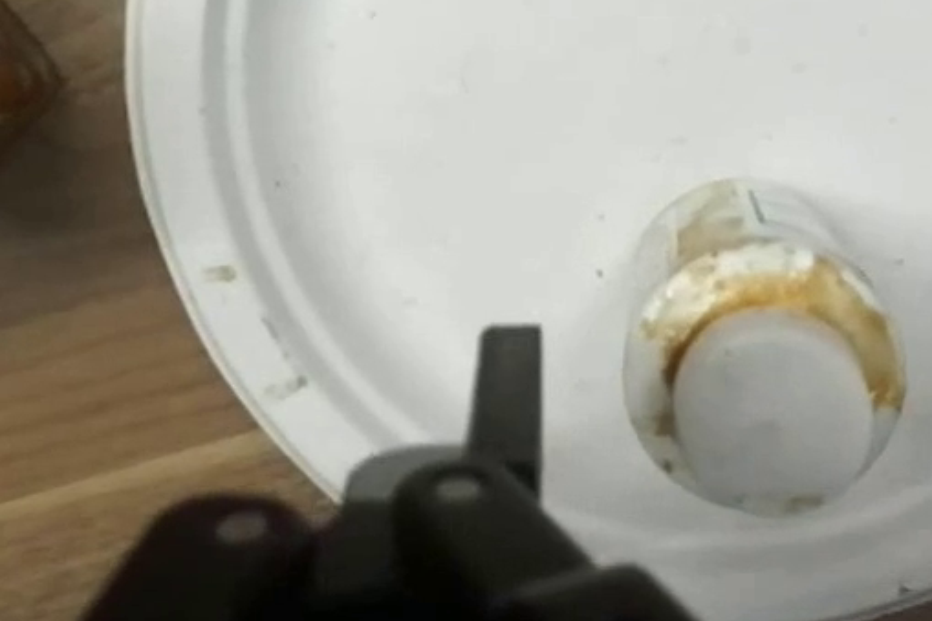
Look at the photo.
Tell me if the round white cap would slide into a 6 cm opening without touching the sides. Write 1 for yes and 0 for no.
1
